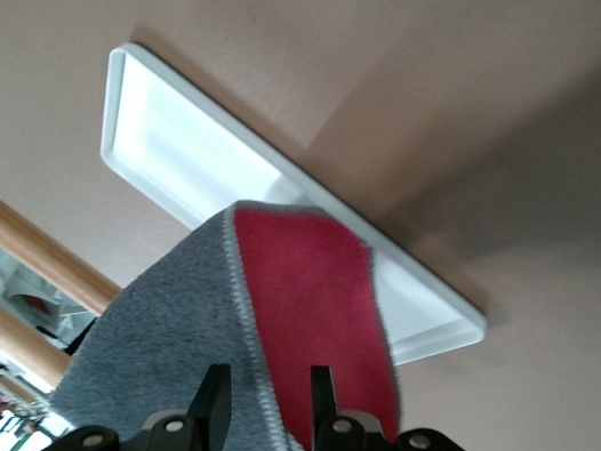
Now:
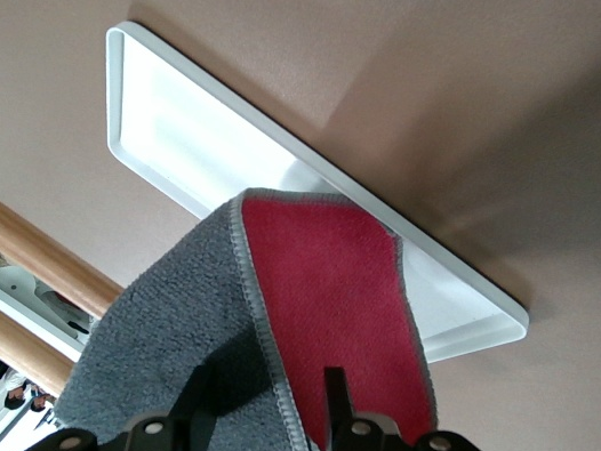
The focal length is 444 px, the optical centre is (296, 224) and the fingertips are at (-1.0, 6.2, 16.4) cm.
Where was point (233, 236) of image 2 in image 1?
[226, 244]
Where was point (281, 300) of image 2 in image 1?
[265, 302]
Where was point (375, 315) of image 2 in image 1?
[348, 318]
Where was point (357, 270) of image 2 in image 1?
[333, 276]
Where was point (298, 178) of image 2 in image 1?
[282, 192]
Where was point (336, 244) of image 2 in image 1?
[315, 253]
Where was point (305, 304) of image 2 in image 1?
[286, 306]
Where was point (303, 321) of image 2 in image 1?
[284, 322]
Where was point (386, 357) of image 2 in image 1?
[358, 357]
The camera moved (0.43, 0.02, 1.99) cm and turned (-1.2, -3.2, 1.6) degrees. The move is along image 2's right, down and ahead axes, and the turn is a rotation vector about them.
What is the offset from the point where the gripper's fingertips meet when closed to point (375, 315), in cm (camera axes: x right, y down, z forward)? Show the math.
Match in image 1: (348, 318)
Lens distortion: small
With the camera's turn undone = (348, 318) rotated by (1.2, 3.2, -1.6) degrees = (376, 307)
Shift in y = 307 - 315 = -8 px, too small to triangulate
Depth: about 18.7 cm
Right of the camera = (x - centre x) * depth / focal length = (375 - 296) * 18.7 / 444 = 3.3 cm
Down from the camera = (y - centre y) * depth / focal length = (315 - 224) * 18.7 / 444 = 3.8 cm
From the fingertips = (right, down, depth) - fingertips = (3.3, 3.8, 18.7) - (-1.0, 6.2, 16.4) = (4.3, -2.4, 2.3) cm
If I closed now, would that point be between the fingertips? no
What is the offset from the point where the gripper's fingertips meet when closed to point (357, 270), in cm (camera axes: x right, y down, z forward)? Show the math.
Match in image 1: (333, 276)
Lens distortion: small
With the camera's turn undone = (333, 276) rotated by (1.2, 3.2, -1.6) degrees = (359, 265)
Shift in y = 265 - 270 = -5 px, too small to triangulate
Depth: about 18.9 cm
Right of the camera = (x - centre x) * depth / focal length = (357 - 296) * 18.9 / 444 = 2.6 cm
Down from the camera = (y - centre y) * depth / focal length = (270 - 224) * 18.9 / 444 = 2.0 cm
From the fingertips = (right, down, depth) - fingertips = (2.6, 2.0, 18.9) - (-1.0, 6.2, 16.4) = (3.6, -4.2, 2.5) cm
If I closed now, would that point be between the fingertips? no
